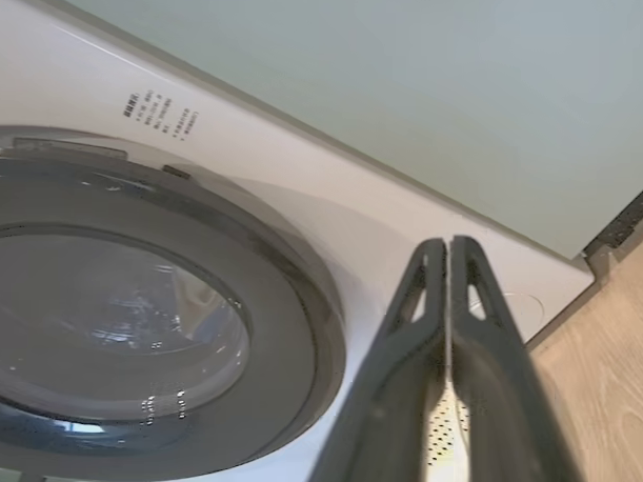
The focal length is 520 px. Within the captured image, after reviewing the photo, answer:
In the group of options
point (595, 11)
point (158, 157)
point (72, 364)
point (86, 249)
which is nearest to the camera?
point (595, 11)

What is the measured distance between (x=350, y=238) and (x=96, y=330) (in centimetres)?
27.7

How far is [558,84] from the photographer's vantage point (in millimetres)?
378

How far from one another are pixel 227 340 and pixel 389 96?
323mm

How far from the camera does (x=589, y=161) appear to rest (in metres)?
0.430

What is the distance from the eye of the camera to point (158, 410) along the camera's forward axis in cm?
65.9

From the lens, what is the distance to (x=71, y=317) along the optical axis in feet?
1.852

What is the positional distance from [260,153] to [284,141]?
2.2 cm

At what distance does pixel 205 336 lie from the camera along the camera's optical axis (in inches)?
22.84

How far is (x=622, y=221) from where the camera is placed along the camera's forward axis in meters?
0.503

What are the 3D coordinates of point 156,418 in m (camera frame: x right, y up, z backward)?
(-0.180, -0.199, -0.659)

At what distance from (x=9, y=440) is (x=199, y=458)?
0.194 m

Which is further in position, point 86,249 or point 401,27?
point 86,249

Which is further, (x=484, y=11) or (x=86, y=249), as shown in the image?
(x=86, y=249)

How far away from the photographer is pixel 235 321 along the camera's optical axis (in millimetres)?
551

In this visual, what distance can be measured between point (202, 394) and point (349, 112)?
1.291 ft

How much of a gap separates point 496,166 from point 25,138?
349 millimetres

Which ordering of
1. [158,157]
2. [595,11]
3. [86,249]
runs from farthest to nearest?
[86,249], [158,157], [595,11]

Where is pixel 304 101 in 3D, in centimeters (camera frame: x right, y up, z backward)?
(-1.3, 10.4, -38.9)

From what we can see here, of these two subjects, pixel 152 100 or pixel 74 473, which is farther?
pixel 74 473

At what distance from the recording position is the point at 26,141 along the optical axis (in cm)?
38.5

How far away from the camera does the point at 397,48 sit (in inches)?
14.23

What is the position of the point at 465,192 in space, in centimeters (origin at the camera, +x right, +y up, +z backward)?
(12.8, 4.3, -44.8)
